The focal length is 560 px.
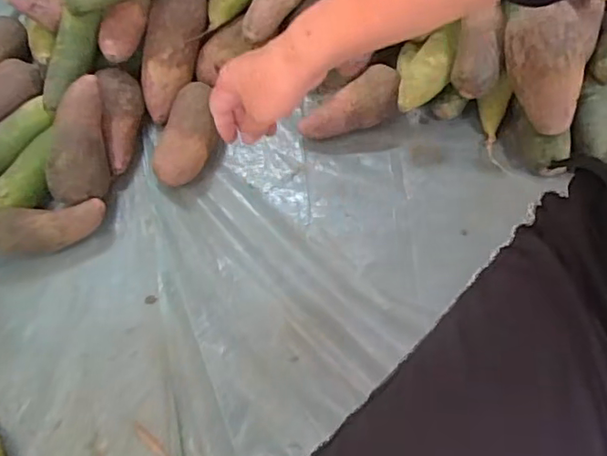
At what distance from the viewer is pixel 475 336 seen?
31.9 centimetres

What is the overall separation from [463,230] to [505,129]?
0.527 ft

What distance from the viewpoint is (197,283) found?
68.5cm

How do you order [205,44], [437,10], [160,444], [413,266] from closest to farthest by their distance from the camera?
[437,10]
[160,444]
[413,266]
[205,44]

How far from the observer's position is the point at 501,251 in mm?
372

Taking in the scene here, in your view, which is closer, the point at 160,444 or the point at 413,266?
the point at 160,444

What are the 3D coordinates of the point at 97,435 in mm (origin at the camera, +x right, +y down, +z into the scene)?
(-225, 227, 614)

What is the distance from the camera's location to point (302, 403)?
2.047 feet

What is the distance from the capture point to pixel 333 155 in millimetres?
762

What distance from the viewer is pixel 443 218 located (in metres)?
0.711

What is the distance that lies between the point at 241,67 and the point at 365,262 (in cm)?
31.9

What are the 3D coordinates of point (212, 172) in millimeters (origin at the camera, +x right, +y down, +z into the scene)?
(-122, -74, 754)

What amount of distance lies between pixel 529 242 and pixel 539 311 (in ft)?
0.198

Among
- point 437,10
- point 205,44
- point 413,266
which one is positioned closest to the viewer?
point 437,10

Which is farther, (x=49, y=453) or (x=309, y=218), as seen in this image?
(x=309, y=218)

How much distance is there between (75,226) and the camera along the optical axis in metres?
0.692

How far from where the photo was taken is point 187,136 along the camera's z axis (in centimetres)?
71.3

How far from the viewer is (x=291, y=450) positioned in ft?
1.972

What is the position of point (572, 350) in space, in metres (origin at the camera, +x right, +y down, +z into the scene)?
(0.140, 0.064, 0.292)

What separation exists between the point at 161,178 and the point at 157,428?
29.8 centimetres

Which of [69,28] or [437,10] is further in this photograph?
[69,28]

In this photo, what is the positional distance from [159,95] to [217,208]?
0.581 ft

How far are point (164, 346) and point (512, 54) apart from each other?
52.8 cm
